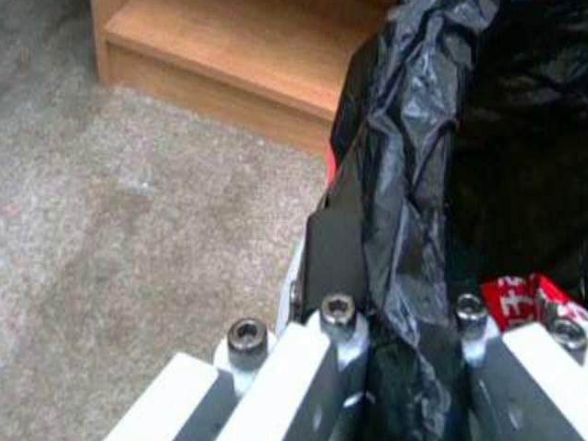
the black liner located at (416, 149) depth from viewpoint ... 10.2 cm.
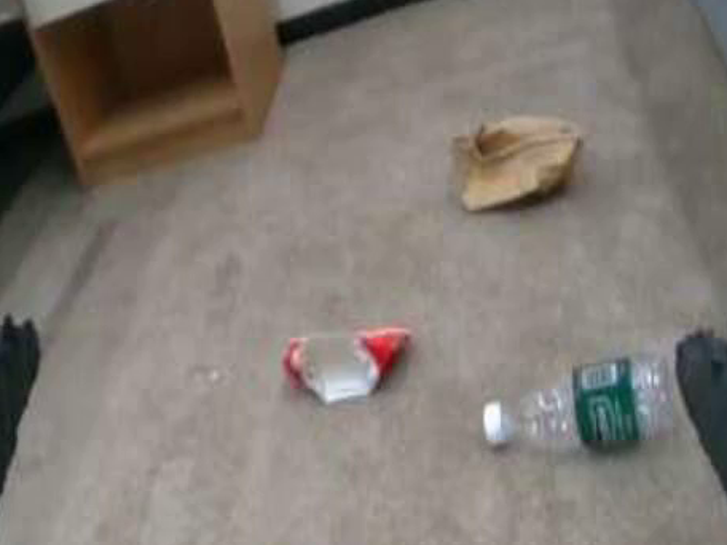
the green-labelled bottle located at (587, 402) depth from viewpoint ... 75.7 cm.
